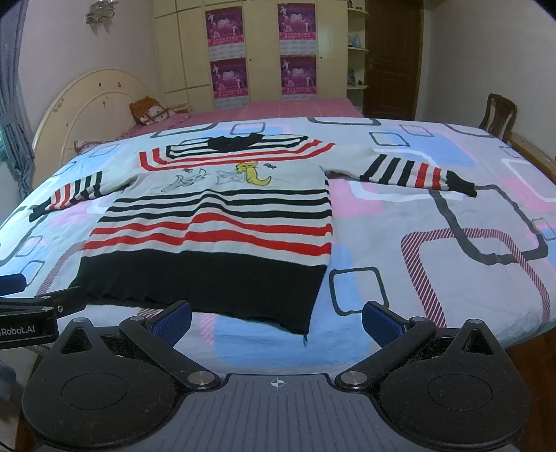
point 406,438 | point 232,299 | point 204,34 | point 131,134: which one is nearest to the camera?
point 406,438

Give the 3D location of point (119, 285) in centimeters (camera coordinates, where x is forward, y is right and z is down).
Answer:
(30.1, -21.6, 6.0)

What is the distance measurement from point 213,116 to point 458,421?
7.365ft

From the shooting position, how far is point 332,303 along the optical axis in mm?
285

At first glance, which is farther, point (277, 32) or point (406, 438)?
point (277, 32)

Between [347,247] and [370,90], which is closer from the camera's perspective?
[347,247]

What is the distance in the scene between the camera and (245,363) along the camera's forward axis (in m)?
0.236

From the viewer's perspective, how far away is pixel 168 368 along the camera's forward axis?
0.059 meters

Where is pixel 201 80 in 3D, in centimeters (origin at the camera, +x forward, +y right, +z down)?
(229.1, -83.1, -170.6)

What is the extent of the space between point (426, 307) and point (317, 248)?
0.532ft

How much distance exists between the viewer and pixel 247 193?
1.508 feet

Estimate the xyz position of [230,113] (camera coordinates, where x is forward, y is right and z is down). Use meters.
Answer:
(1.912, -0.394, -1.036)

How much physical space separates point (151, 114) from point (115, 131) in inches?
16.91

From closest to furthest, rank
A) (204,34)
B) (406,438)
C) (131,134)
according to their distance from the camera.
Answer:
(406,438)
(131,134)
(204,34)

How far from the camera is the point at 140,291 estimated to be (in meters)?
0.296

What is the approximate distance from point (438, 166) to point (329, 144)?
0.283 m

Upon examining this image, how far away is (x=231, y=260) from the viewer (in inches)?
13.13

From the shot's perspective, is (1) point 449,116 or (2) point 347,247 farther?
(1) point 449,116

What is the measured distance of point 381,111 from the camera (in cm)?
286.0

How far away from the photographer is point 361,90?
2.686 metres

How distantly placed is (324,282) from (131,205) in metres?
0.392

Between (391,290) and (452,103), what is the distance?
9.692 feet

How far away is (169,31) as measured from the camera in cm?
185.1
